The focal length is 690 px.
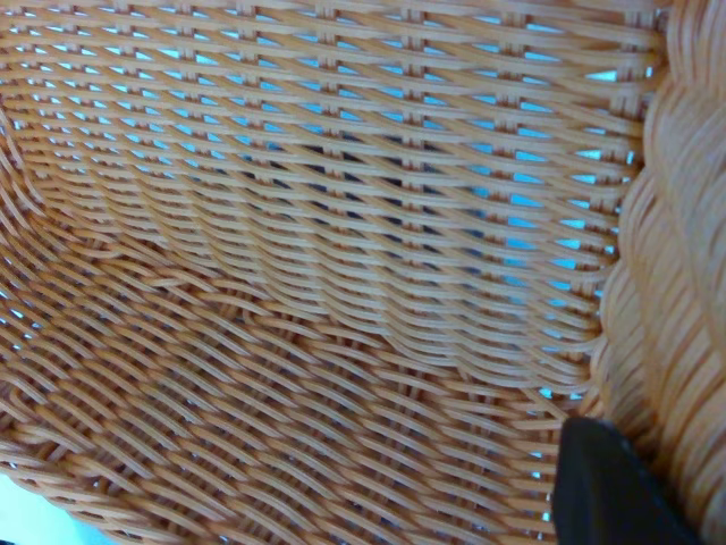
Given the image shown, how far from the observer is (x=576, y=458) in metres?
0.110

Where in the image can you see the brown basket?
[318, 261]

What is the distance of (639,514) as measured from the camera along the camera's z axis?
9.2cm
